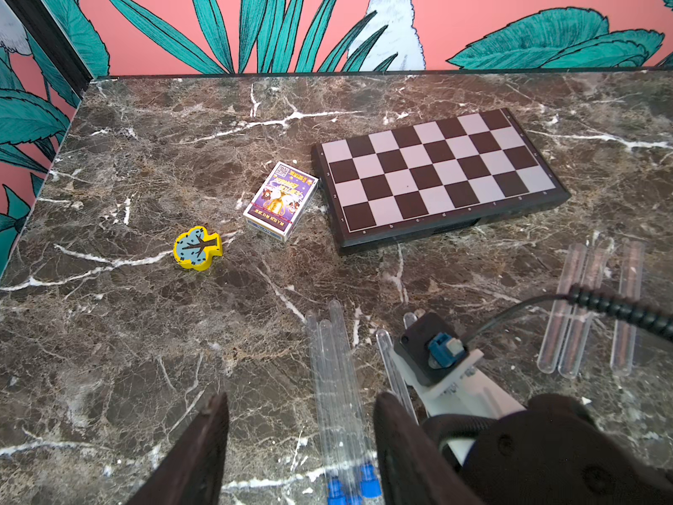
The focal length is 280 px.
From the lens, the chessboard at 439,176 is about 34.8 centimetres away.
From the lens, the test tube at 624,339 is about 28.9 centimetres away.
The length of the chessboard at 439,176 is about 27.9 centimetres.
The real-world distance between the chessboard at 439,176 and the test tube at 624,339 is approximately 24.0 centimetres.
